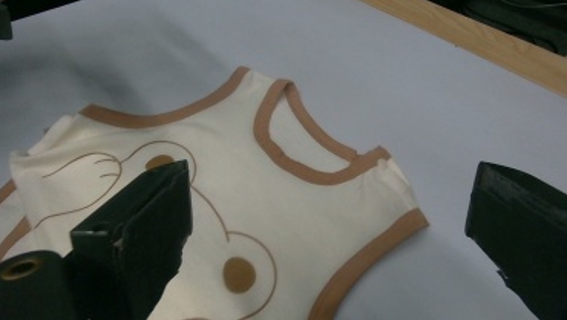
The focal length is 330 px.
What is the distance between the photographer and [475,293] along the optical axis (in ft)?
0.62

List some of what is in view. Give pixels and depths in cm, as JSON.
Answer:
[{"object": "shoulder", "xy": [388, 176], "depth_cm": 24.2}, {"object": "neckline", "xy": [308, 141], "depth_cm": 26.8}]

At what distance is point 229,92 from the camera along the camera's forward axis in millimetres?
313

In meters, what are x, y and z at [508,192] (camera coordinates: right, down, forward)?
(0.053, 0.008, 0.077)

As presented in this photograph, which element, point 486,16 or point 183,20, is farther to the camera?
point 486,16

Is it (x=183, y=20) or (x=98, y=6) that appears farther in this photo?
(x=98, y=6)

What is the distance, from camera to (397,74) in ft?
1.03

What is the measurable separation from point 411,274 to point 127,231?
181 millimetres

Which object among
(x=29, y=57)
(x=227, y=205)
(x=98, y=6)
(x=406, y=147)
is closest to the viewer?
(x=227, y=205)

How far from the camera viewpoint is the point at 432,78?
0.31 meters

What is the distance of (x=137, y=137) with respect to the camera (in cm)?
28.3

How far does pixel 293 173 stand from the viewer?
24.9 cm

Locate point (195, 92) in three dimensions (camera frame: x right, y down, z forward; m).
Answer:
(-0.083, -0.064, 0.317)

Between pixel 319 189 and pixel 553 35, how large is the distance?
169.0 centimetres

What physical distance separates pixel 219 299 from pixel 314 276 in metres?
0.06

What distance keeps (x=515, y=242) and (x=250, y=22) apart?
377 millimetres

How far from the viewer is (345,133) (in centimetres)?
27.1

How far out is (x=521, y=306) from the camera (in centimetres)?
18.2
